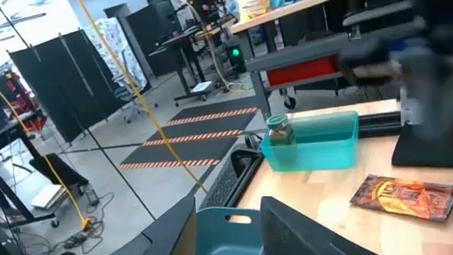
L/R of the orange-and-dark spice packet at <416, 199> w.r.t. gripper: Right
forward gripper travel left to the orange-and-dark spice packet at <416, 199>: 28 centimetres
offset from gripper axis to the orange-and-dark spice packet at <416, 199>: 31 centimetres to the right / 14 centimetres down
